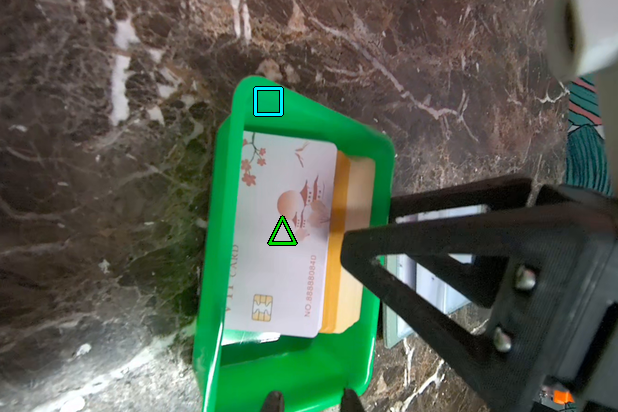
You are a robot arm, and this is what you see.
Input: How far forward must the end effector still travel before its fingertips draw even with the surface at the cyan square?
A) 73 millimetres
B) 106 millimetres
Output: A
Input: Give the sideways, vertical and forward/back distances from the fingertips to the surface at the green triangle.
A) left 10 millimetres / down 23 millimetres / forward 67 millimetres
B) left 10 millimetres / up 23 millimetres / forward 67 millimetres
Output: B
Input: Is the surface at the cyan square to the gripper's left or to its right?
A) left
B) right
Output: A
